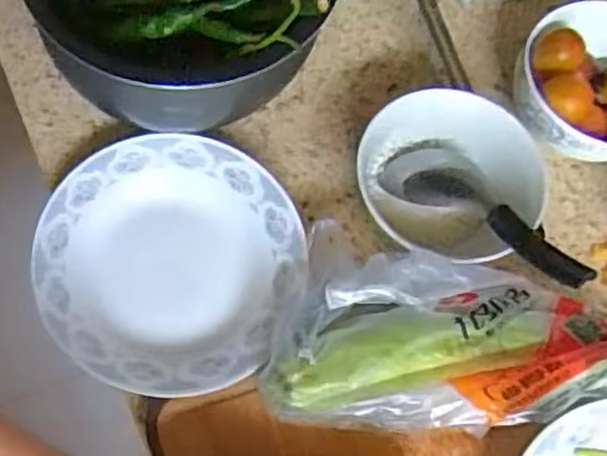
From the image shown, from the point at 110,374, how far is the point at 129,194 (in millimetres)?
141

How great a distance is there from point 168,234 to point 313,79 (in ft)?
0.615

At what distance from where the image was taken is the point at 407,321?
1.583 feet

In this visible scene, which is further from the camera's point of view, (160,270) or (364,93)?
(364,93)

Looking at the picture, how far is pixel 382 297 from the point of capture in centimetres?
45.1

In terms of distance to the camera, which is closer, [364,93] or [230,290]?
[230,290]

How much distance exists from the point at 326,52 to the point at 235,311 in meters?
0.243

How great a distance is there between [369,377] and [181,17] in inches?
10.72

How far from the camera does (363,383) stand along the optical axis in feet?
1.511

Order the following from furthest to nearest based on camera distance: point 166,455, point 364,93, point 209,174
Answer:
1. point 364,93
2. point 209,174
3. point 166,455

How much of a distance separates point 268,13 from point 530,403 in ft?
0.976

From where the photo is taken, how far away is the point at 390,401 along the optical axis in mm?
450

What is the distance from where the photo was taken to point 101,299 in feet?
1.629

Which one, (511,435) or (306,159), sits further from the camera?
(306,159)

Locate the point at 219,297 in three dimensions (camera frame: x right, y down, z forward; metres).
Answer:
(-0.064, 0.052, 0.517)

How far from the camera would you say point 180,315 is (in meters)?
0.506

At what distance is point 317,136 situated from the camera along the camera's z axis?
0.589 meters

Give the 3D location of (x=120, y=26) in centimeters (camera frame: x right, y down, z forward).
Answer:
(-13.0, -14.3, 48.9)

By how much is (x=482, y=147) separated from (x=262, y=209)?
0.554 feet

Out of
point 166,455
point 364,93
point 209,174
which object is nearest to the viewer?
point 166,455

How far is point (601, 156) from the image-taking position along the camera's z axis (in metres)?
0.575

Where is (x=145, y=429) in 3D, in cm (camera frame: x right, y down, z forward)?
(-11.3, 14.4, 48.2)

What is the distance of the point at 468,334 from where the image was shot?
1.562ft
